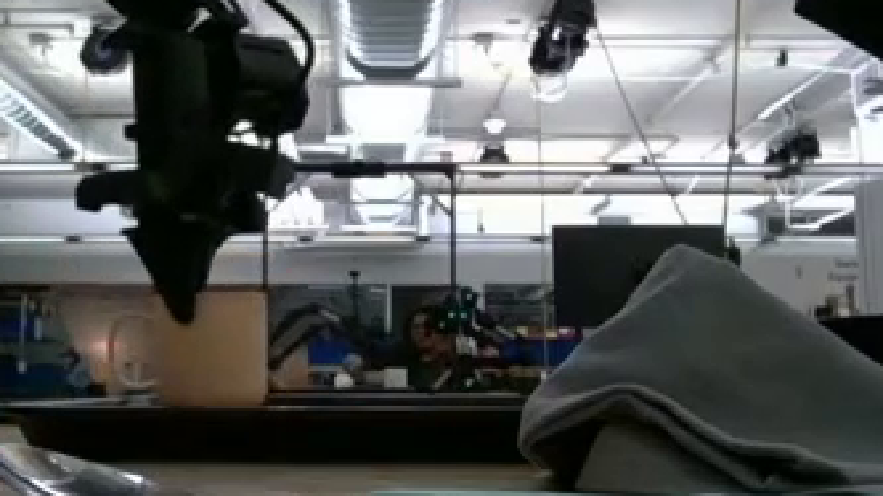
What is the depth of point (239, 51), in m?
0.652
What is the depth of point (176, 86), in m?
0.613
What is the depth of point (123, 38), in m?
0.607
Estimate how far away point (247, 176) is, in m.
0.592
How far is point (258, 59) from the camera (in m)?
0.660
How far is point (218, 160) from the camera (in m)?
0.599
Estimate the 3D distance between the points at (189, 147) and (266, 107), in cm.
9.3
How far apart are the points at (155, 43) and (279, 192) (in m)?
0.136
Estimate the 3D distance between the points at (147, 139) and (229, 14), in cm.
11.1
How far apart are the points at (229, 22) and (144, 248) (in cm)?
17.6
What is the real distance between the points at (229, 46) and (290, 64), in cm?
5.1
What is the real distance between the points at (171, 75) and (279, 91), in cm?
9.2
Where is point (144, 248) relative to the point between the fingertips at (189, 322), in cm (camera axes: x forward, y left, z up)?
-1.1, 3.0, 5.4
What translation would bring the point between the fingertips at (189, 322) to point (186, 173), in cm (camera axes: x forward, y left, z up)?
-3.0, -0.5, 10.4
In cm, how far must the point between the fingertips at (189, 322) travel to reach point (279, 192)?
11.6
